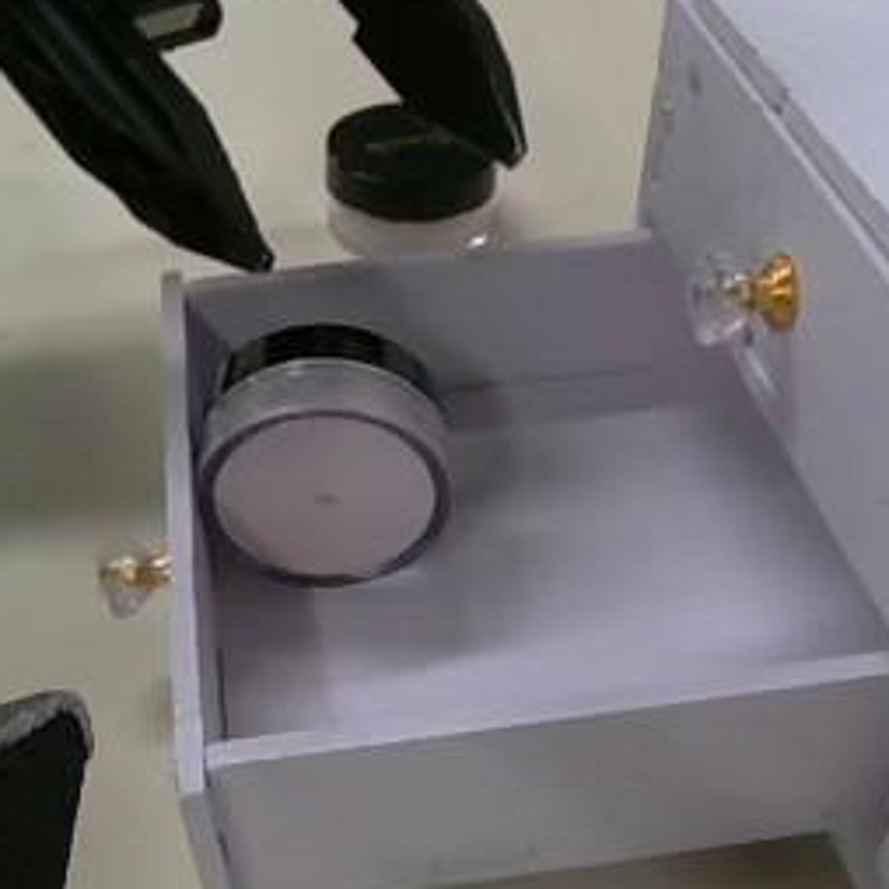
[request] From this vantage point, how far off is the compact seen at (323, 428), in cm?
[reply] 27.2 centimetres
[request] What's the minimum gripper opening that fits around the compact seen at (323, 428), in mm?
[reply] 49 millimetres
